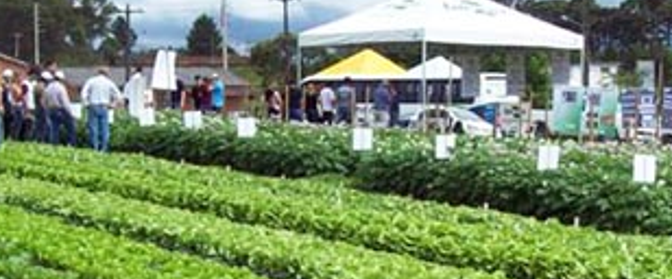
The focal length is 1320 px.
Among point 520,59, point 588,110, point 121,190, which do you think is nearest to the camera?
point 121,190

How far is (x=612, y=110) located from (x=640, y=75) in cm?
1153

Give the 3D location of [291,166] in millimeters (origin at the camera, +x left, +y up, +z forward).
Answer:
(682, -416, 20114)

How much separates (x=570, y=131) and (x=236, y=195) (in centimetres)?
1461

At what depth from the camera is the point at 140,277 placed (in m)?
8.93

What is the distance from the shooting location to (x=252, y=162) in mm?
20926

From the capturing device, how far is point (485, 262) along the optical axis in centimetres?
1069

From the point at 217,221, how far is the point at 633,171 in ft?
15.7

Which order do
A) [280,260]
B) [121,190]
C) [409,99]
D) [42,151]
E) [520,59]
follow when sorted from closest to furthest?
[280,260]
[121,190]
[42,151]
[520,59]
[409,99]

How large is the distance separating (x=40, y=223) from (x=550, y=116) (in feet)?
62.4

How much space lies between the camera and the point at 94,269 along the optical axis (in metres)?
9.31

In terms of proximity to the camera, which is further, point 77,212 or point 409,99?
point 409,99

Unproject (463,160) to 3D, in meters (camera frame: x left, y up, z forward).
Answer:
(-1.65, -0.27, 17.19)

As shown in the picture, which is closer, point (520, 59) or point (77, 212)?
point (77, 212)

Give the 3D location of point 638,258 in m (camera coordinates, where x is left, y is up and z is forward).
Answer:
(-2.34, -0.92, 10.28)

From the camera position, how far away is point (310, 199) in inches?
568

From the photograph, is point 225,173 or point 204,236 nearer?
point 204,236

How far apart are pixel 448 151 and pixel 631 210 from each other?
3590 millimetres

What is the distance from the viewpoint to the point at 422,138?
67.8 ft

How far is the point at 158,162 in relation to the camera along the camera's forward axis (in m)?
19.2

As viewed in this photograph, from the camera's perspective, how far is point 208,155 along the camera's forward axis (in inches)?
869

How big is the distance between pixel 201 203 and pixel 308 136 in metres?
6.42

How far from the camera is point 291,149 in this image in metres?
20.4
